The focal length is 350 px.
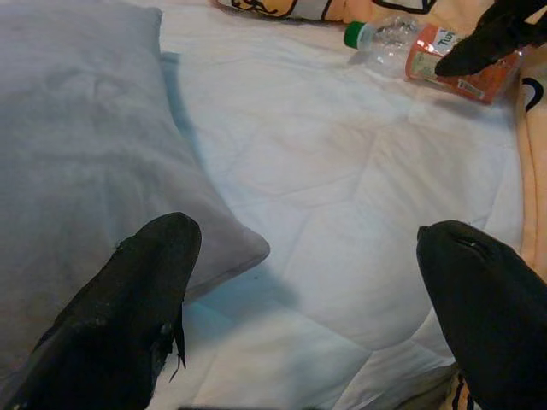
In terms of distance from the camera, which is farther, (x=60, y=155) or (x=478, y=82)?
(x=478, y=82)

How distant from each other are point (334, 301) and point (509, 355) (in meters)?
0.217

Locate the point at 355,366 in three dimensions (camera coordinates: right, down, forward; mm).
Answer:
(64, 128, 278)

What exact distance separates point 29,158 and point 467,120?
1.190ft

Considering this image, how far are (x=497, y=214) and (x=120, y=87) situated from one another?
0.324 meters

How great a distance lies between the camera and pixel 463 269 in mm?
79

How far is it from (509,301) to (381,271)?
0.225 m

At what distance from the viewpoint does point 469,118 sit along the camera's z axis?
345 millimetres

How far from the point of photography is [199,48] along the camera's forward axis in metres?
0.492

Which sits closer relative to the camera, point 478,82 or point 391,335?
point 391,335

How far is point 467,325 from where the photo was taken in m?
0.076

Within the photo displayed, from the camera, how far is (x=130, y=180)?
7.67 inches

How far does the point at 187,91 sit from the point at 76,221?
298mm

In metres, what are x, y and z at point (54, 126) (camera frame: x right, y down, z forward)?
(-0.126, -0.045, 0.199)

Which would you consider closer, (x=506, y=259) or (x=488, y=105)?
(x=506, y=259)

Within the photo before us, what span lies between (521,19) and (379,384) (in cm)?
30.8

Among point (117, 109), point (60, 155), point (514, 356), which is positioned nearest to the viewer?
point (514, 356)

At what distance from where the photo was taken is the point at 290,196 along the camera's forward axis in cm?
32.0

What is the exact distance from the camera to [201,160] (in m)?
0.359

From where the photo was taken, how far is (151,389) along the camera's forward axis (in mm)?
72

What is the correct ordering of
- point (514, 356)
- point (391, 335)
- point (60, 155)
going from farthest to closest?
point (391, 335), point (60, 155), point (514, 356)

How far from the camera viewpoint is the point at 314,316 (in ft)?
0.895

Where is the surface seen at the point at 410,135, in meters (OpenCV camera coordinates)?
(0.133, -0.070, 0.342)
